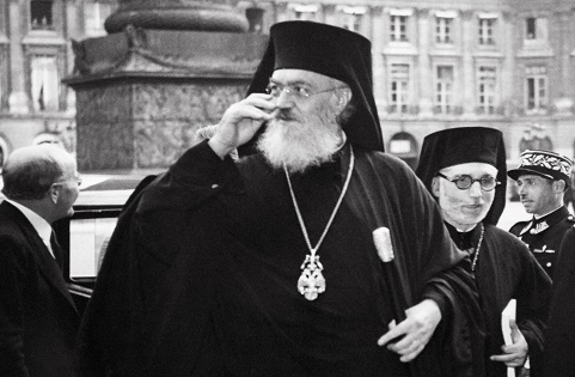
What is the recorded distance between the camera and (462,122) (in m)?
56.8

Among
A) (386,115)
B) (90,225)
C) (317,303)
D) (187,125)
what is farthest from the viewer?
(386,115)

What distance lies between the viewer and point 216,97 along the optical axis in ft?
38.4

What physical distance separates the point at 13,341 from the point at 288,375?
1085 millimetres

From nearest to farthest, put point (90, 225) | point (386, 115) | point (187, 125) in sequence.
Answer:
1. point (90, 225)
2. point (187, 125)
3. point (386, 115)

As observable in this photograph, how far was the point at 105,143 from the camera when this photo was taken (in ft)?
39.5

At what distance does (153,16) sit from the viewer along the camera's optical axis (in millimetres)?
11755

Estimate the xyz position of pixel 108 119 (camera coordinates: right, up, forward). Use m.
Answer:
(-1.59, 0.61, 11.96)

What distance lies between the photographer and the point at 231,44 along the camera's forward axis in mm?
11867

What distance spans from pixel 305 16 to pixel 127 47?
39.9 meters

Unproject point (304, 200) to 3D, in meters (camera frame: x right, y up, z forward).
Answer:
(0.05, -0.04, 4.41)

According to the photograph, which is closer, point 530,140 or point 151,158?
point 151,158

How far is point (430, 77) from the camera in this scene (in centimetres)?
5718

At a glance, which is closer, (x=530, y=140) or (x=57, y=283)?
(x=57, y=283)

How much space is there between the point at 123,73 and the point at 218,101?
0.85m

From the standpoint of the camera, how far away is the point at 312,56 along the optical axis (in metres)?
4.50

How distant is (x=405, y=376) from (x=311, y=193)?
0.67 metres

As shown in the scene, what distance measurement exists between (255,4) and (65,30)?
362 inches

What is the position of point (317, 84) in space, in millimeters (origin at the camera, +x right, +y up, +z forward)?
(100, 349, 4522)

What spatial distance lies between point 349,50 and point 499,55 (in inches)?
2213

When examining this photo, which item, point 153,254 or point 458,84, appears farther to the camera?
point 458,84

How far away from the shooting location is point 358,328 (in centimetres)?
419

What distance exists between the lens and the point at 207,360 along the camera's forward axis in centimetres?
439
